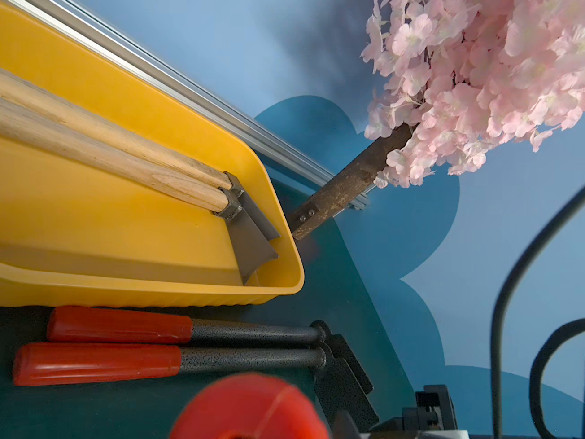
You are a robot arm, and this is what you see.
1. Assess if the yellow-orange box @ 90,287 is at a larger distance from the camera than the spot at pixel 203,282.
no
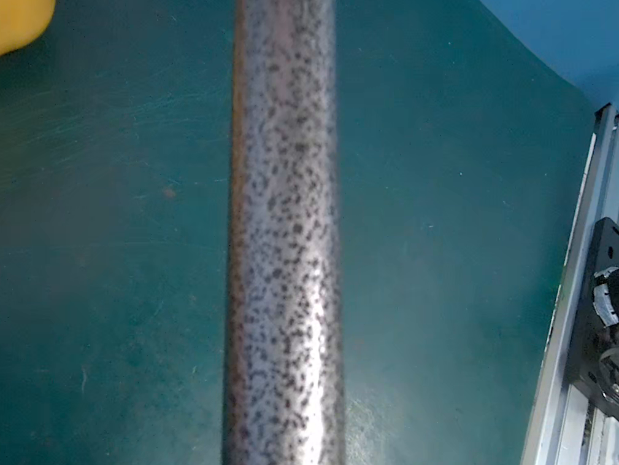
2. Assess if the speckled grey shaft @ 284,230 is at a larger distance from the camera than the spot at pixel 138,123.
no
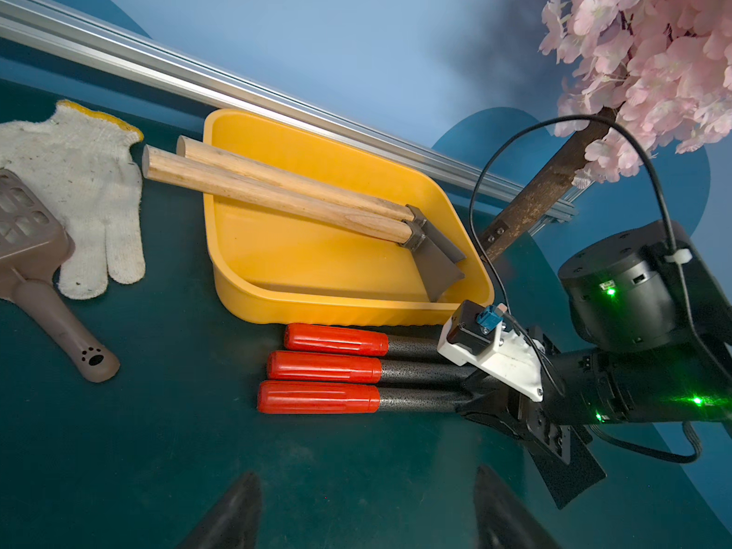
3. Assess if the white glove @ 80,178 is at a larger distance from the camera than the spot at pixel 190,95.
no
